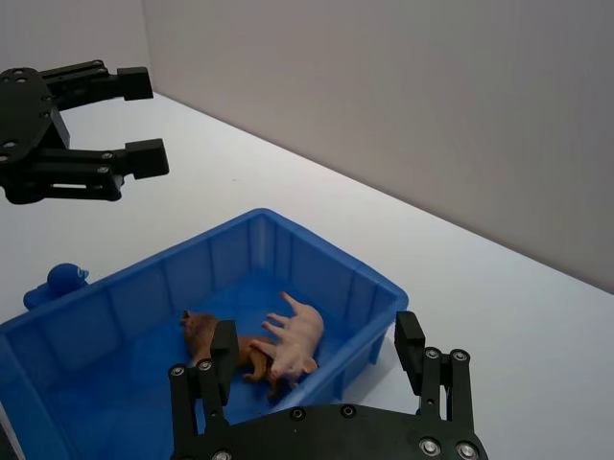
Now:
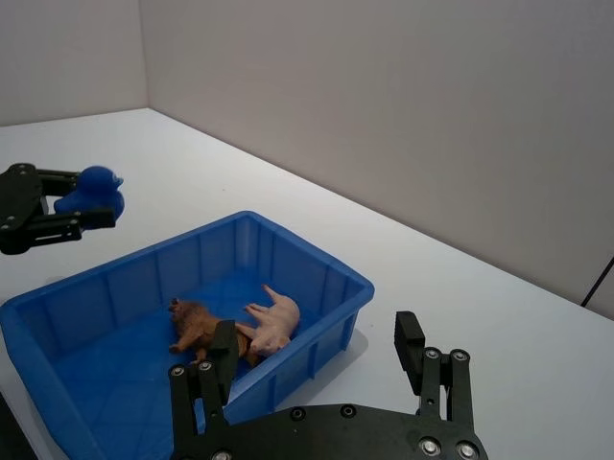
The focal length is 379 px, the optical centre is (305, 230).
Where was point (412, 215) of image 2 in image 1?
[440, 204]
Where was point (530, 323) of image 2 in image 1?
[580, 328]
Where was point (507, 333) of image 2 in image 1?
[555, 340]
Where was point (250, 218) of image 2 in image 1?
[266, 217]
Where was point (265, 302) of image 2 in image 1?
[284, 311]
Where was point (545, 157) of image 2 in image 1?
[600, 139]
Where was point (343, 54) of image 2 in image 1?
[364, 26]
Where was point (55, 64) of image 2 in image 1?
[54, 49]
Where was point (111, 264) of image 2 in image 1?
[113, 276]
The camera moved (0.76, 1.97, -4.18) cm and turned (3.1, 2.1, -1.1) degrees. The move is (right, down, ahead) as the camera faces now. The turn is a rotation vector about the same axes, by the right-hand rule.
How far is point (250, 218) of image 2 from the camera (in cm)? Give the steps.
In image 1: (266, 217)
Lens distortion: small
With the camera's turn undone = (266, 217) rotated by (-3.1, -2.1, 1.1) degrees = (252, 237)
Disparity in y = 237 − 218 = 19 px
Pixels from centre = 237 − 230 = 7 px
Depth = (focal length × move down − pixels from centre × move ahead) / disparity = (379 × 1.97 − 7 × (-4.18)) / 19 = (746.63 − (-29.26)) / 19 = 775.89 / 19 = 40.8 cm
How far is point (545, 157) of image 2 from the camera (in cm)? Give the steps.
In image 1: (600, 139)
Lens distortion: small
With the camera's turn undone = (600, 139) rotated by (-3.1, -2.1, 1.1) degrees = (577, 168)
Disparity in x = 577 − 545 = 32 px
Pixels from centre = 577 − 305 = 272 px
Depth = (focal length × move right − pixels from centre × move ahead) / disparity = (379 × 0.76 − 272 × (-4.18)) / 32 = (288.04 − (-1136.96)) / 32 = 1425 / 32 = 44.5 cm
